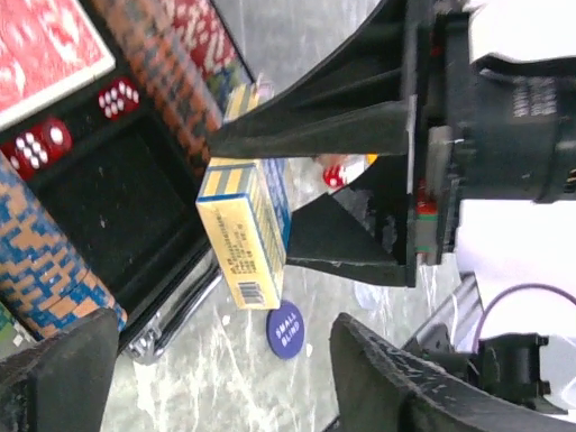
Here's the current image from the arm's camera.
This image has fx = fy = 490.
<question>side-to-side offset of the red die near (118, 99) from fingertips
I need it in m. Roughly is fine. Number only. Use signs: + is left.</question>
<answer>+0.07</answer>
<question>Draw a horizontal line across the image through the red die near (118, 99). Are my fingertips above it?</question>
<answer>no</answer>
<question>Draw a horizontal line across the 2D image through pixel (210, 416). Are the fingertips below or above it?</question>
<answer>above</answer>
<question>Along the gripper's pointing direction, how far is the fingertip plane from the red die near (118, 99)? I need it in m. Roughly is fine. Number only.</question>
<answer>0.17</answer>
